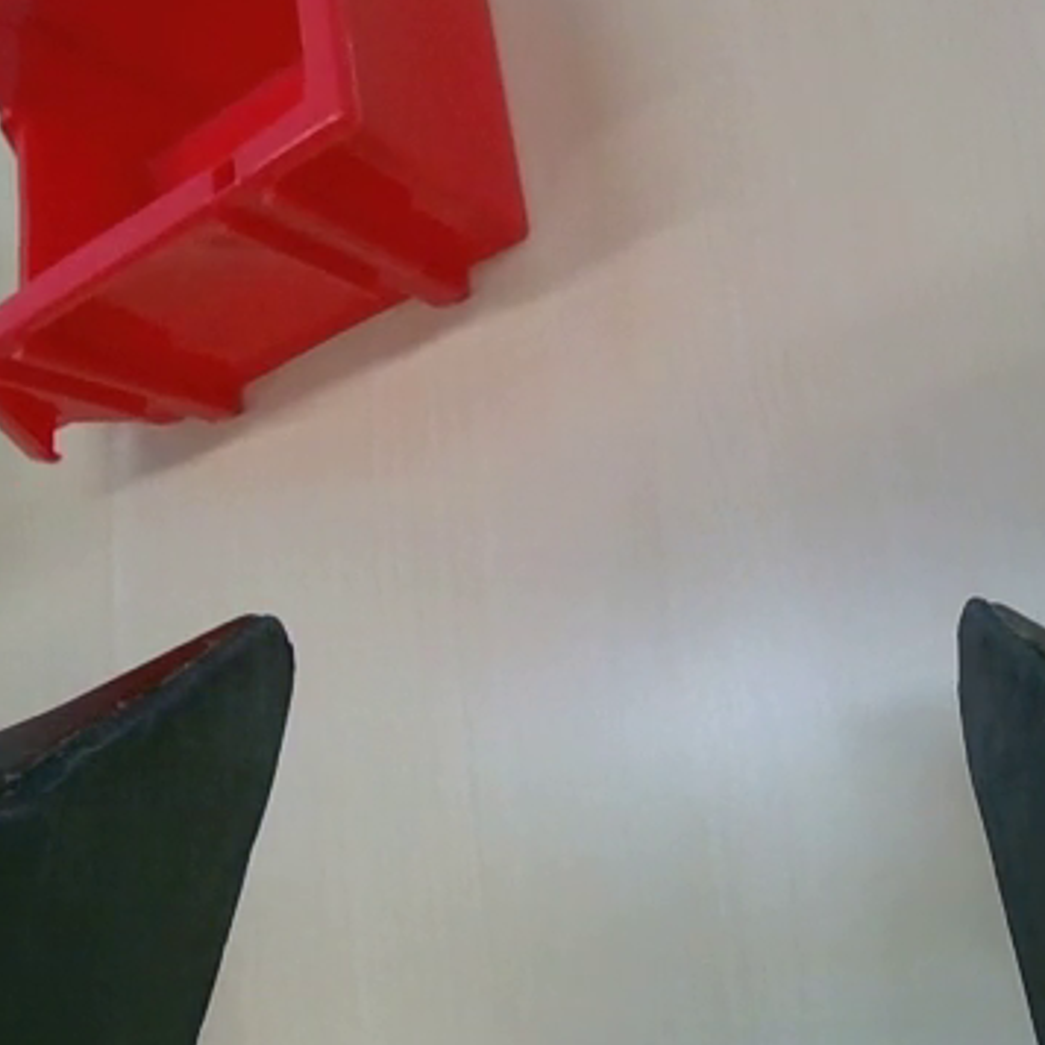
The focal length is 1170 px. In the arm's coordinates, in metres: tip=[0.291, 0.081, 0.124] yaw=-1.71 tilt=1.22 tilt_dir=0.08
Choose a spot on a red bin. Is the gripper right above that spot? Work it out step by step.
Red bin: pixel (233, 54)
Spot straight below the gripper: (901, 706)
Error right in the picture: about -0.186 m
Error up in the picture: about 0.205 m
Picture right, in the arm's axes = (cos(yaw), sin(yaw)) = (cos(-1.71), sin(-1.71)) = (-0.139, -0.990)
Picture up, in the arm's axes = (-sin(yaw), cos(yaw)) = (0.990, -0.139)
Move = error right * picture right + error up * picture up = -0.186 * (-0.139, -0.990) + 0.205 * (0.990, -0.139) = (0.229, 0.156) m
Goal = tip + move = (0.291, 0.081) + (0.229, 0.156) = (0.520, 0.237) m
Distance to move = sqrt(0.229^2 + 0.156^2) = 0.277 m
Lined up (within 0.02 m)? 0.277 >= 0.02, so no
